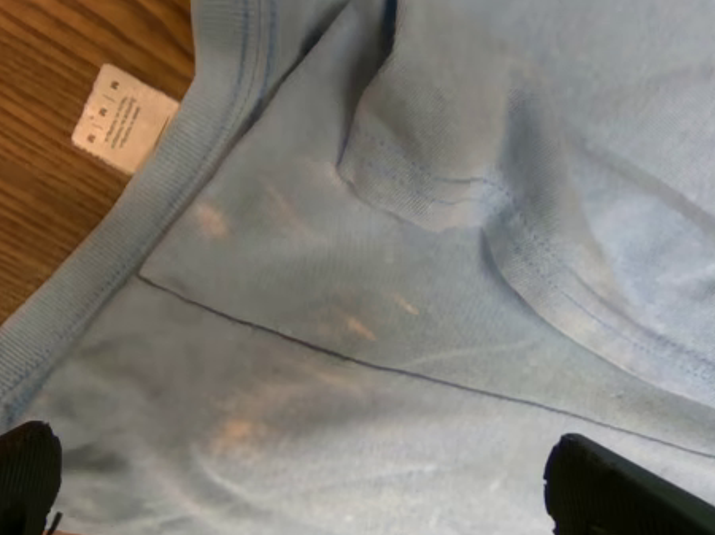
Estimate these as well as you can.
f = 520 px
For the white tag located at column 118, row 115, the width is 2.3 centimeters.
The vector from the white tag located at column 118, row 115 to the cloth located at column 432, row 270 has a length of 10.9 centimeters.
